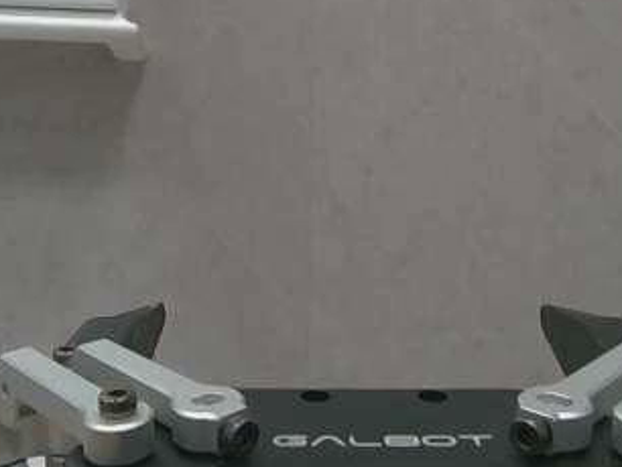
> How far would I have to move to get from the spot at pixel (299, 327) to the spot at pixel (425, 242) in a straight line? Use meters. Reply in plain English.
Looks like 0.152 m.
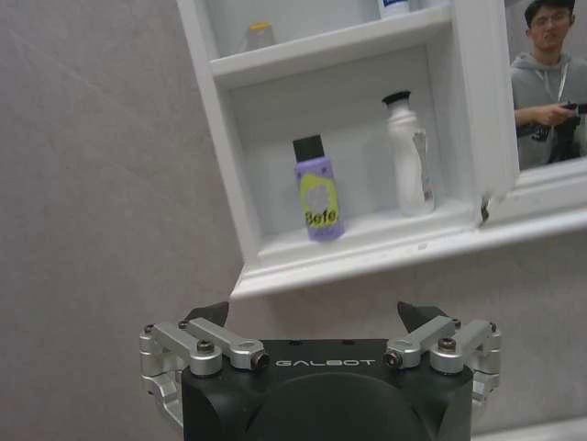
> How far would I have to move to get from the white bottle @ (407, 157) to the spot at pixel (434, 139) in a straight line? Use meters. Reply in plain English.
Looks like 0.097 m.
